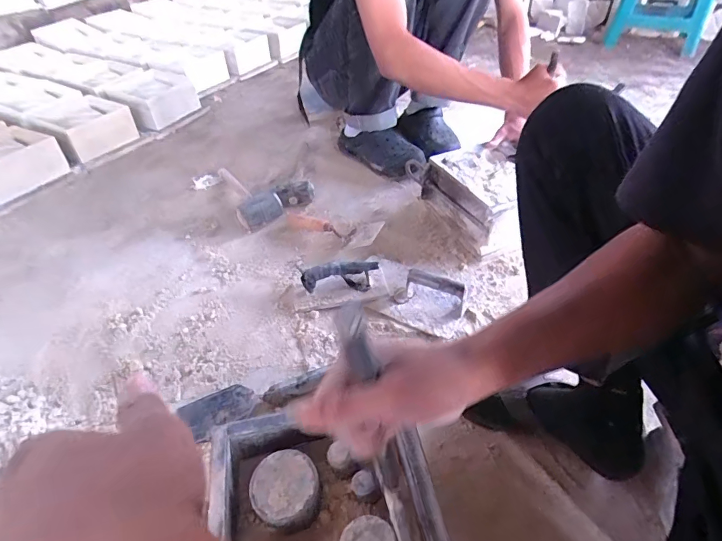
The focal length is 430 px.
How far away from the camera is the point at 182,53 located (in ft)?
5.293

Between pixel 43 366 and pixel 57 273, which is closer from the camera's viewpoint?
pixel 43 366

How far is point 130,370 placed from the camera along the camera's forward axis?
71.7cm

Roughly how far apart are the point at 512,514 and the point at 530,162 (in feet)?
1.492

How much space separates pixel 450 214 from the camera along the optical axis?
3.174ft

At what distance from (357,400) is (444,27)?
1.089m

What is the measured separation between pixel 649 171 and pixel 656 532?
0.476 meters

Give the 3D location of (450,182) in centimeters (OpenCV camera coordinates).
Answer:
(19.6, -19.3, 94.1)

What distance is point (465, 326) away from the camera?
2.533 ft

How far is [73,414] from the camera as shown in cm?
66.1

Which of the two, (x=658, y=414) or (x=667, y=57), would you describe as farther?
(x=667, y=57)

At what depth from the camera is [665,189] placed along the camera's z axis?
0.314 metres

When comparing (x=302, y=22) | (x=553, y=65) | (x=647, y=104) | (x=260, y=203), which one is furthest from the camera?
(x=302, y=22)

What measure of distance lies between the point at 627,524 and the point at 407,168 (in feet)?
2.685

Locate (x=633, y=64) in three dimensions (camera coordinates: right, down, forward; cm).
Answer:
(126.9, -96.0, 199.8)

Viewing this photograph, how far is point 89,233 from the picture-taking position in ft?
3.158

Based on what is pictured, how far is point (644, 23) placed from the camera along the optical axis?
2108mm

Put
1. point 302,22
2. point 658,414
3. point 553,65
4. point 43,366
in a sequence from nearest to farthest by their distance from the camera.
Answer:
point 658,414 → point 43,366 → point 553,65 → point 302,22

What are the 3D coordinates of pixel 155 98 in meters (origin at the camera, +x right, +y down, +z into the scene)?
(-0.593, -0.496, 1.238)

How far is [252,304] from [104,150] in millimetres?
726

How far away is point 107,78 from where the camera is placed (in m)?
1.356

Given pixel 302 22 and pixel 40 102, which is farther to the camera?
pixel 302 22

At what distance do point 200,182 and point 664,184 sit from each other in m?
1.012
